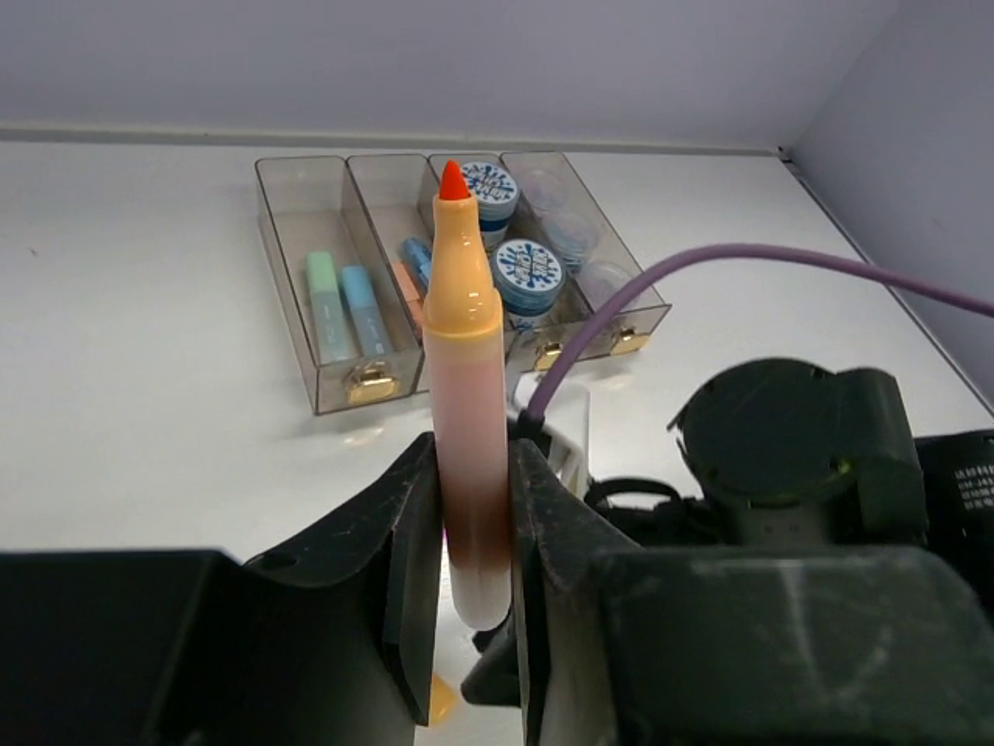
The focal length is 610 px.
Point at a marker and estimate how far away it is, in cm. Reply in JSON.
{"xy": [463, 314], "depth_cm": 10.3}
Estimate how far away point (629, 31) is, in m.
0.699
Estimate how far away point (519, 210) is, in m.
0.592
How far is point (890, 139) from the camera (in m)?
0.821
